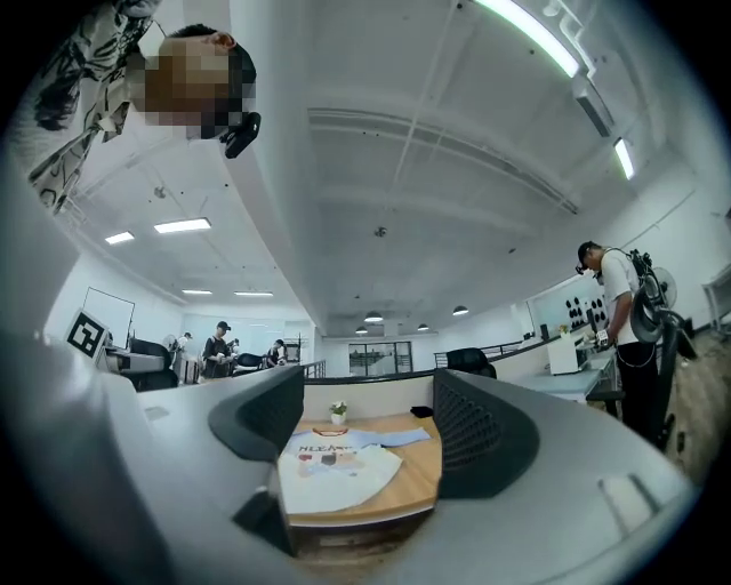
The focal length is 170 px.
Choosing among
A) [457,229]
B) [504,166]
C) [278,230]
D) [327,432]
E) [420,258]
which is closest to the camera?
[327,432]

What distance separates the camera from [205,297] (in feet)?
15.88

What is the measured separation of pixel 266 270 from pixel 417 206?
4386 millimetres

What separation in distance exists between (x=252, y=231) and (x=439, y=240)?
4.12 m

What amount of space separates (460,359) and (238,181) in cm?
193.4

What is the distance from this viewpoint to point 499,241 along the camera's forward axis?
144.67 inches

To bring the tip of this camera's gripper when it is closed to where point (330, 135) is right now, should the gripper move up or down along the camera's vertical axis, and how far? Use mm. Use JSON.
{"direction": "up", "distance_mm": 1892}

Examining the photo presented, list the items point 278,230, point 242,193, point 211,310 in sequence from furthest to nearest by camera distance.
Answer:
point 211,310 → point 278,230 → point 242,193

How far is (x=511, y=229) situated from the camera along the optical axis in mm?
3279

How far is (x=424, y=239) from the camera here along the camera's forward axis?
3.62 metres

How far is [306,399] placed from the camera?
965mm

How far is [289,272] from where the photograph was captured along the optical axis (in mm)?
2087

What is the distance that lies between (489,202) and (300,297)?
393.9cm

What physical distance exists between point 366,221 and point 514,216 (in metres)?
3.25

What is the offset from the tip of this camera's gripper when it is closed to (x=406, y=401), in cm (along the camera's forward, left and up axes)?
(94.7, -28.4, -75.3)

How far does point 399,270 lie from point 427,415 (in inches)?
156.47

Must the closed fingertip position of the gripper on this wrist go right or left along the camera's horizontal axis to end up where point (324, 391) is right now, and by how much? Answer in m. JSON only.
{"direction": "left", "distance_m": 0.261}

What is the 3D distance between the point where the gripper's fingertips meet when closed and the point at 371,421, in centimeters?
113.3

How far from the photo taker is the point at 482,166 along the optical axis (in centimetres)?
201.4

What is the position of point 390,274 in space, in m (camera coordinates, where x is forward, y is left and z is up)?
(4.794, -0.670, 0.315)

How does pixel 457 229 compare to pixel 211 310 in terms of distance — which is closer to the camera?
pixel 457 229

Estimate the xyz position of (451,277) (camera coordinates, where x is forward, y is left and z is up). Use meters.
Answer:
(5.139, -2.714, 0.282)

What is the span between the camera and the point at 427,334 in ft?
21.03

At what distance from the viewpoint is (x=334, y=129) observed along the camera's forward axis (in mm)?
1522

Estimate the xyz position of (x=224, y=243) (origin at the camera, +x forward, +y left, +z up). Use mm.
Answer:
(3421, 3423, 1016)

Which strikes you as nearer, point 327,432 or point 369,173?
point 327,432

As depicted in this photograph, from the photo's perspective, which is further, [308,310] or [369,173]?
[308,310]
